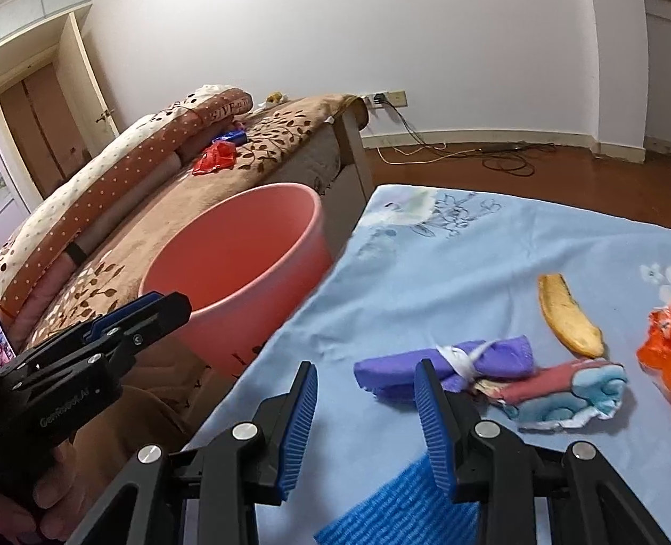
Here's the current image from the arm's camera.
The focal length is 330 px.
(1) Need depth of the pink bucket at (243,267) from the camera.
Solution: 0.45 meters
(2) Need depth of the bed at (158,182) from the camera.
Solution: 0.66 meters
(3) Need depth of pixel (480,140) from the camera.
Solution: 1.49 meters
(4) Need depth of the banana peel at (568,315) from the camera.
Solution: 0.17 meters
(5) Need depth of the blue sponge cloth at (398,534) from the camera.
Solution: 0.12 meters
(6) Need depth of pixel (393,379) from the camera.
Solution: 0.17 meters
